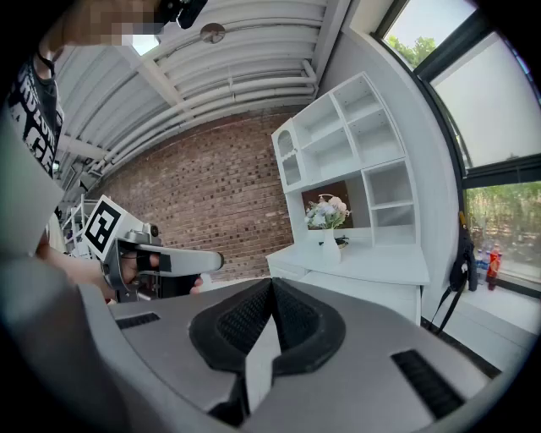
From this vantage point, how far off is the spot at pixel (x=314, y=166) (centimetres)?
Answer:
Approximately 112.7 centimetres.
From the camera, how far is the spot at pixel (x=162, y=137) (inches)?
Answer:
Approximately 56.2 inches.
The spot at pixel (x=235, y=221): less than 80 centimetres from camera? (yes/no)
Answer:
No.
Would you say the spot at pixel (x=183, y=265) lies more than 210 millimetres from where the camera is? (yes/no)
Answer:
No.
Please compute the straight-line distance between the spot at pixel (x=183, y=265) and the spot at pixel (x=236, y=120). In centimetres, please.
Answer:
Approximately 199.9 centimetres.
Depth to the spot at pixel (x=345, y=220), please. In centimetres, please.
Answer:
Approximately 155.2 centimetres.
